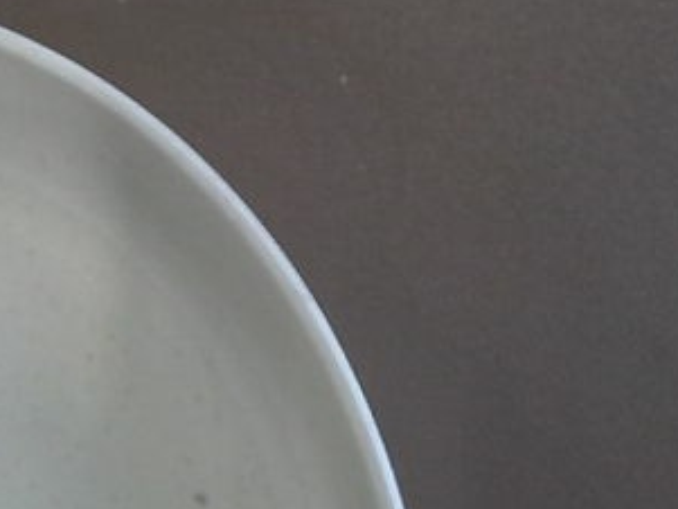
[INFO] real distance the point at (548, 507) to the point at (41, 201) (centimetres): 9.2
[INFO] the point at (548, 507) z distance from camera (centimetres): 16.4
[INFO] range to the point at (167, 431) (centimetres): 16.3
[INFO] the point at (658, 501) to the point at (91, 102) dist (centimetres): 10.5
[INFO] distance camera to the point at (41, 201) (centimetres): 16.3
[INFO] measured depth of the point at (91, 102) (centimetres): 15.7
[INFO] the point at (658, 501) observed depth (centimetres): 16.3
